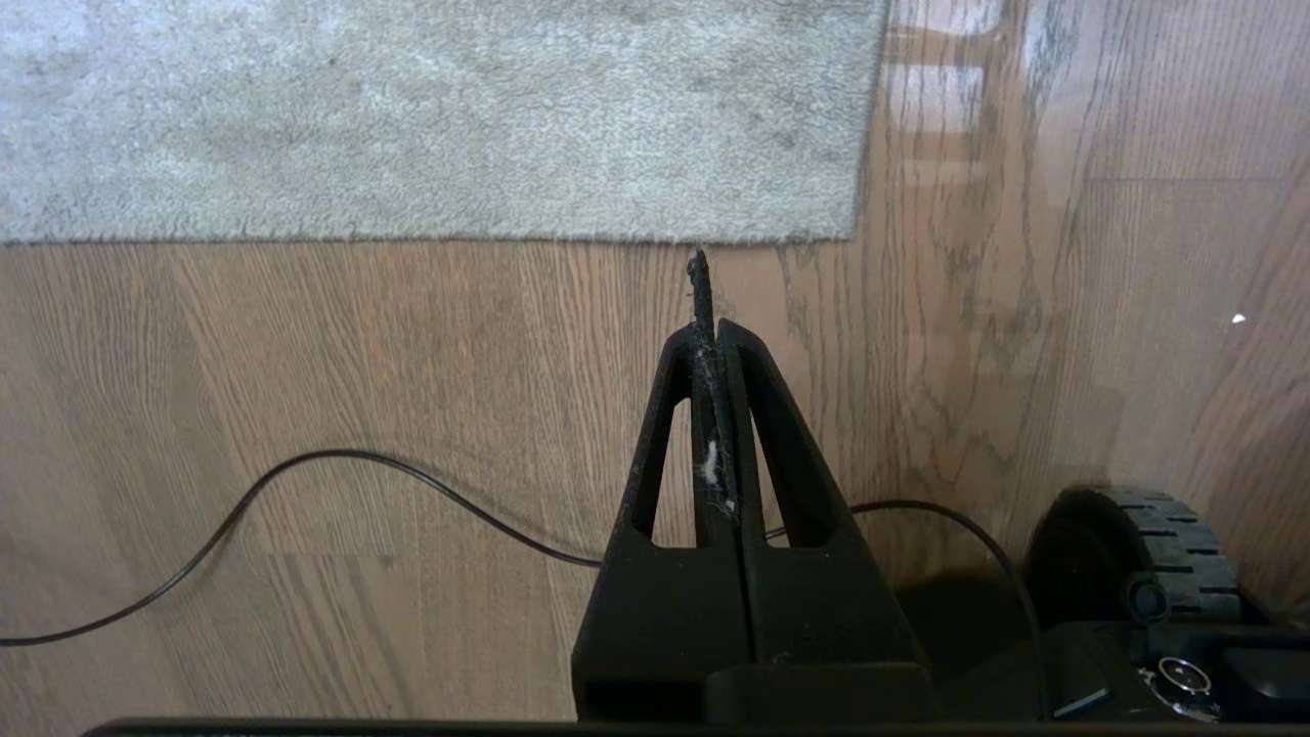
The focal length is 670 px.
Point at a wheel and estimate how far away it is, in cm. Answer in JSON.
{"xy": [1117, 533], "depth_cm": 45.6}
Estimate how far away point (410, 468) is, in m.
0.537
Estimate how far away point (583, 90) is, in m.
0.408
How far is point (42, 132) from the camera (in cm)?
43.5
